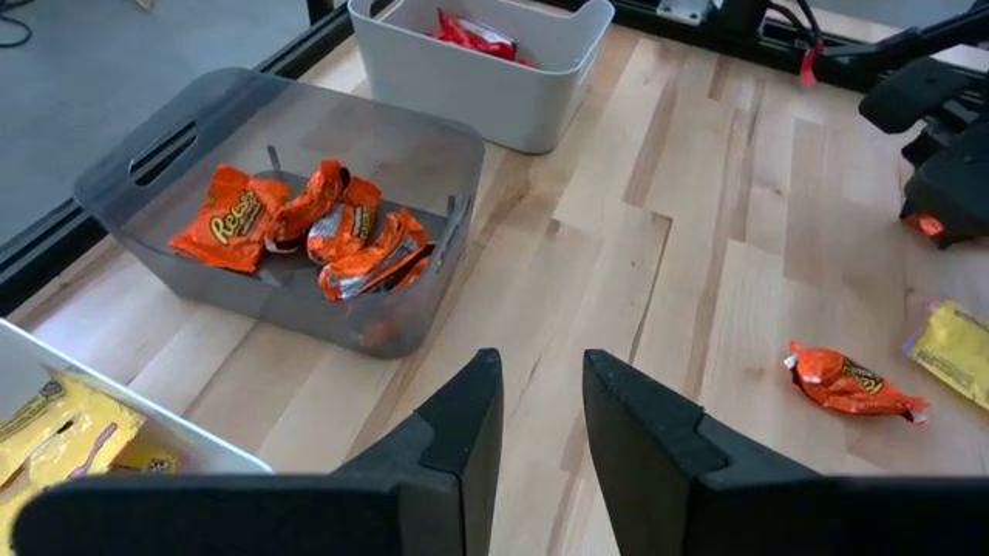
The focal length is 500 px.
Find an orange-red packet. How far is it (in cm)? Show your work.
Pixel: (351, 271)
Edges: (323, 290), (417, 221)
Size in the image = sqrt((417 - 323)^2 + (290 - 221)^2) = 117 px
Physical size: about 7.3 cm
Depth = focal length * physical size / size in the image = 500 * 7.3 / 117 = 31.2 cm
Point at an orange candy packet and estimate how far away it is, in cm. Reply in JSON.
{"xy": [832, 379], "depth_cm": 30.0}
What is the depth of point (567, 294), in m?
0.343
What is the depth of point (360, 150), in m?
0.350
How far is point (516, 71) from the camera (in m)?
0.358
